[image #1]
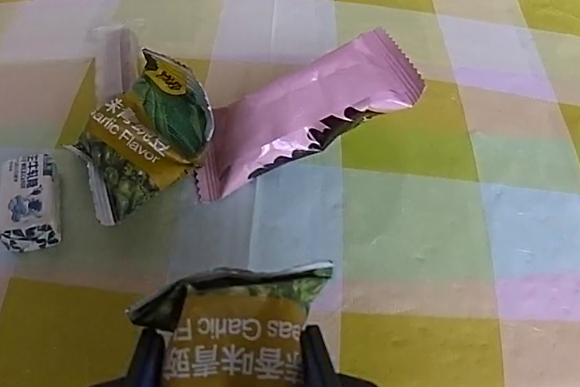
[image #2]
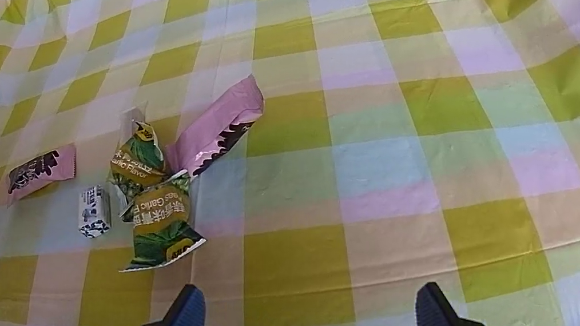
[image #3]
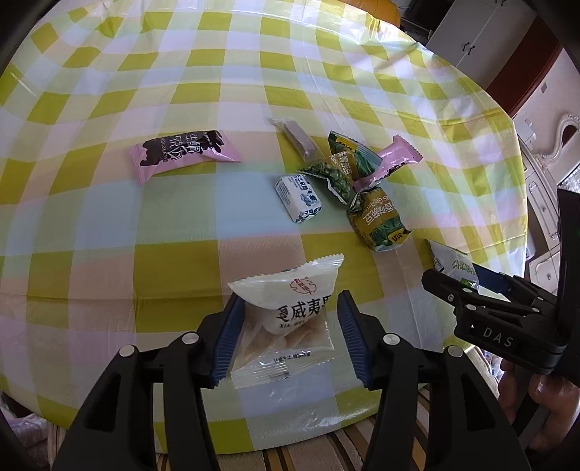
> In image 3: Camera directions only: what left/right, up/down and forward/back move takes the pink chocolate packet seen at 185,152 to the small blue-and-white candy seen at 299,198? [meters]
right 0.081, down 0.033 and forward 0.014
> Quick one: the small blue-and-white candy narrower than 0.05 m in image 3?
Yep
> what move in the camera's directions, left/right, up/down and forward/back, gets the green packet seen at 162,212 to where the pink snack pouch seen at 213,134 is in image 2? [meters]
right 0.026, up 0.047 and forward 0.015
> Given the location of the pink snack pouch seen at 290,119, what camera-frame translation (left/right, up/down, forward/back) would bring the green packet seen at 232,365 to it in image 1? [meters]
right 0.019, up 0.065 and forward 0.055
